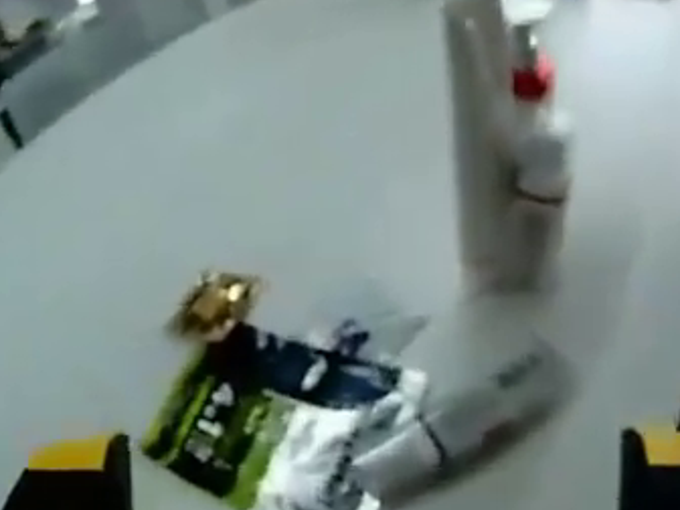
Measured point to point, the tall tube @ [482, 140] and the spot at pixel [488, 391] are 11.9 cm apart.
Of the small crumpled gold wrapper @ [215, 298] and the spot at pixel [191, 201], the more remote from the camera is the spot at pixel [191, 201].
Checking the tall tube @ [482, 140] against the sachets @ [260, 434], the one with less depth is the tall tube.
